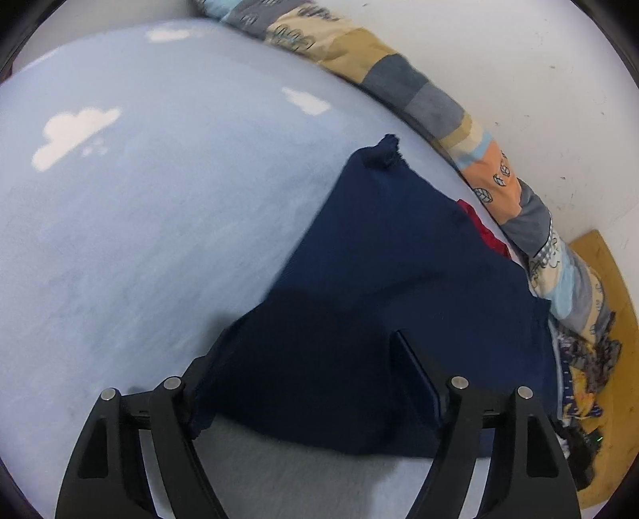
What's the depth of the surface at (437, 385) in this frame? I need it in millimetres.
67
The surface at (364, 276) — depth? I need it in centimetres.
16.5
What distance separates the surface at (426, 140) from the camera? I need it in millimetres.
490
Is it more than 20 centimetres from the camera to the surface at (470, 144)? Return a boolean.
true
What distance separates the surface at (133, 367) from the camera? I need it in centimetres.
8.1
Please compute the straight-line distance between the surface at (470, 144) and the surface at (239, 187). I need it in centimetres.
53.9
